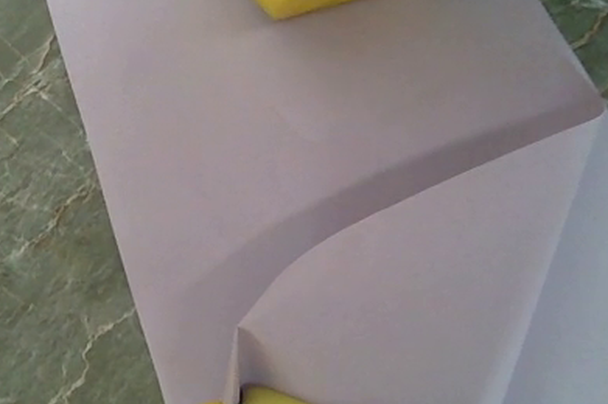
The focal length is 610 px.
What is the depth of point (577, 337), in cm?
10.3
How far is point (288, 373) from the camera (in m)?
0.09
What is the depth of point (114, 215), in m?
0.13
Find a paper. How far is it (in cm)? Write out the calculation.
Location: (342, 188)
Endpoints: (123, 260), (606, 117)
Apparent span = √((606 − 123)² + (260 − 117)²) = 504 px
Actual span ≈ 9.8 cm
Depth = focal length × actual span ÷ apparent span = 610 × 9.8 ÷ 504 = 11.9 cm
